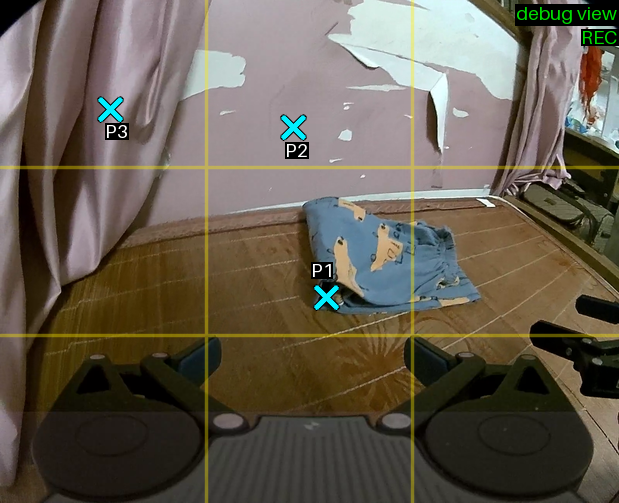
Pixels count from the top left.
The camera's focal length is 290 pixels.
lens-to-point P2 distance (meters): 0.450
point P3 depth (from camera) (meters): 0.241
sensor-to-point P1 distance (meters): 0.318
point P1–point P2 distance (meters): 0.303
